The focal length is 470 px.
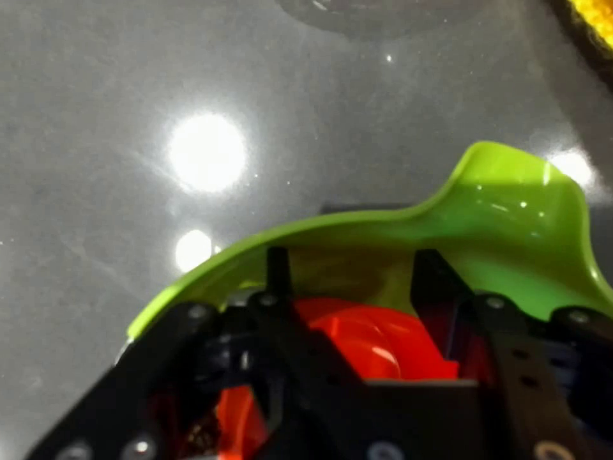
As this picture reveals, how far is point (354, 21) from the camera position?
8.32 inches

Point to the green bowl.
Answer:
[513,224]

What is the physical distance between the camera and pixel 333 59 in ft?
0.696

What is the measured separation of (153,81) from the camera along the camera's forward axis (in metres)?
0.212

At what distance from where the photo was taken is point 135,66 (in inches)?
8.34

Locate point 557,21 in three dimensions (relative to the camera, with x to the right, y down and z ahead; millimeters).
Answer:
(107, -90, 211)

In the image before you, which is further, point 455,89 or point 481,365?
point 455,89

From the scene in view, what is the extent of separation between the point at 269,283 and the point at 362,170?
9.4 centimetres

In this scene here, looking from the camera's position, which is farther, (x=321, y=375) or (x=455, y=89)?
(x=455, y=89)

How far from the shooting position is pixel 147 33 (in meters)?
0.211

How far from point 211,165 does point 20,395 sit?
0.146 m

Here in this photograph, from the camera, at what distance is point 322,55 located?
8.35 inches

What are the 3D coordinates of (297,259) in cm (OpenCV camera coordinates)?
(-0.3, 1.1, 17.2)

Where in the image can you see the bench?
(72, 160)

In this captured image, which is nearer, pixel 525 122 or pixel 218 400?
pixel 218 400

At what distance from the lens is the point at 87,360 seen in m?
0.219

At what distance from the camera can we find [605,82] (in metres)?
0.212

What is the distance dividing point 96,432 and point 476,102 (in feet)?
0.646

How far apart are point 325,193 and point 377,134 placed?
0.116 ft
